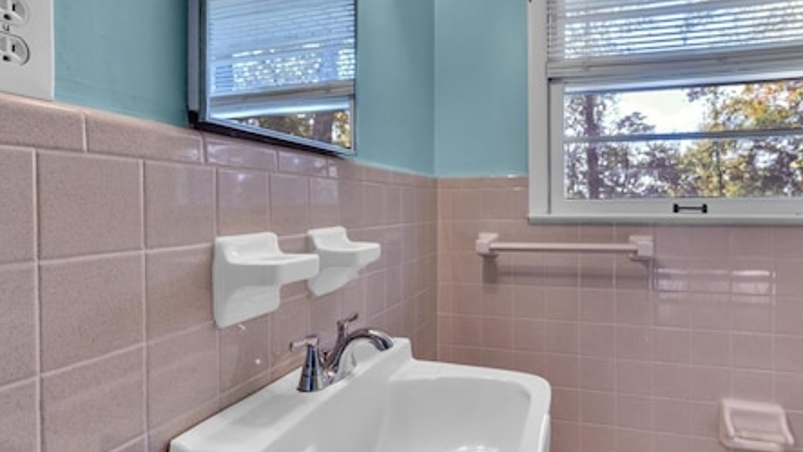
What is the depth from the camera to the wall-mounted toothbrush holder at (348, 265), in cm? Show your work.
Edge pixels: (309, 249), (381, 249)
Physical span across the line of sight ~ 14.6 cm
Span in the image = 381 - 309 = 72 px
Focal length ~ 480 px
Depth = focal length * physical span / span in the image = 480 * 14.6 / 72 = 97.3 cm
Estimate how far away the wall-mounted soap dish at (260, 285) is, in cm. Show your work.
Edge pixels: (211, 272), (318, 272)
Physical span across the line of sight ~ 16.2 cm
Span in the image = 318 - 211 = 107 px
Depth = focal length * physical span / span in the image = 480 * 16.2 / 107 = 72.7 cm
